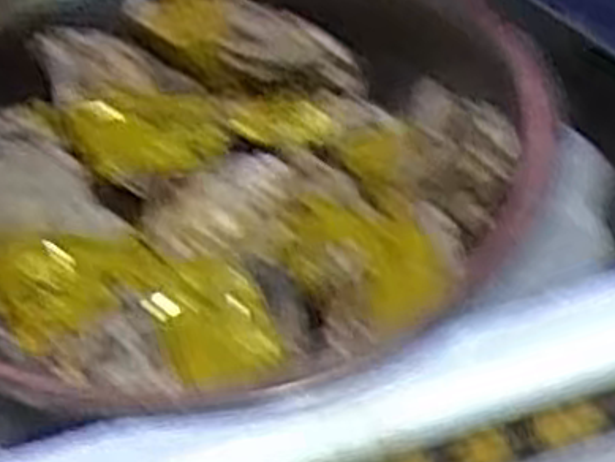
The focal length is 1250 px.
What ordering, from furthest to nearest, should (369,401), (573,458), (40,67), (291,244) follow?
1. (40,67)
2. (291,244)
3. (573,458)
4. (369,401)

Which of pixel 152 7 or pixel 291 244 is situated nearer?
pixel 291 244

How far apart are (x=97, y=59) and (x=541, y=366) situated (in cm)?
29.3

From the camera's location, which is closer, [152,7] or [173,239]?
[173,239]

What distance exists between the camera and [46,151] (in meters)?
0.62

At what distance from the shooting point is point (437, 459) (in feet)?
1.60

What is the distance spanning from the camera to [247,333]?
54.6 cm

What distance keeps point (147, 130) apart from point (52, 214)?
62mm

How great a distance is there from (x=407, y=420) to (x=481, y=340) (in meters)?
0.04

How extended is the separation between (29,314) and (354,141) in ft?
0.61

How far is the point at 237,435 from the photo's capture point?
1.511ft

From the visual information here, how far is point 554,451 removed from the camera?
1.711ft

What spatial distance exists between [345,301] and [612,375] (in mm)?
111

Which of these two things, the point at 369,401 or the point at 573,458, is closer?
the point at 369,401

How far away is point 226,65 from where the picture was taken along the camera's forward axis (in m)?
0.66

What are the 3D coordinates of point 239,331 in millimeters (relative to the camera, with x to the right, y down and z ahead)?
(-30, 44, 544)

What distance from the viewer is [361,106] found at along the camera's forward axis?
65.5cm

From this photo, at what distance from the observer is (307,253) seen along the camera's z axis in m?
0.58

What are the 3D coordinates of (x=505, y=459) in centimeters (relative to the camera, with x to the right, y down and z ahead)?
(8.2, 9.4, 51.0)

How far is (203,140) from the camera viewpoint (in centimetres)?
60.9

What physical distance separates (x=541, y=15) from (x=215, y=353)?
25.0 centimetres

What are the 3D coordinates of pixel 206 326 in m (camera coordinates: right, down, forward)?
(-0.044, 0.042, 0.539)

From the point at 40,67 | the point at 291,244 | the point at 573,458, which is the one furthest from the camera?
the point at 40,67
